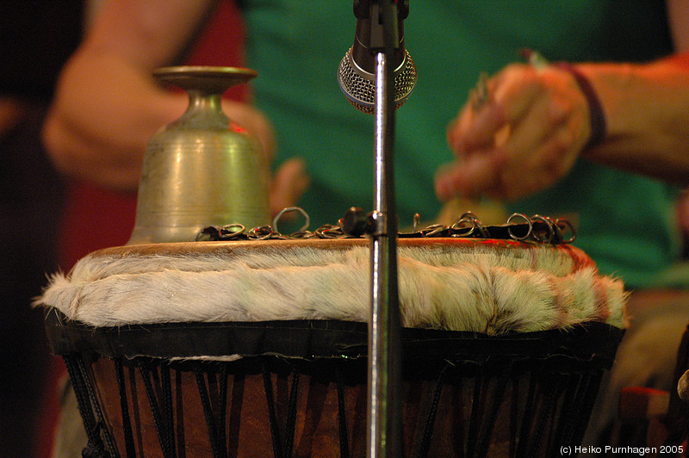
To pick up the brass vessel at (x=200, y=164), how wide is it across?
0.084 meters.
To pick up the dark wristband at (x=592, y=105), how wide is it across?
0.010 meters.
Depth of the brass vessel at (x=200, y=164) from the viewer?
0.622 meters.
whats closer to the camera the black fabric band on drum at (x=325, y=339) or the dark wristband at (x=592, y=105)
The black fabric band on drum.
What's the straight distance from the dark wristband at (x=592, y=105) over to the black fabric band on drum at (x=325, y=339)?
0.406 meters.
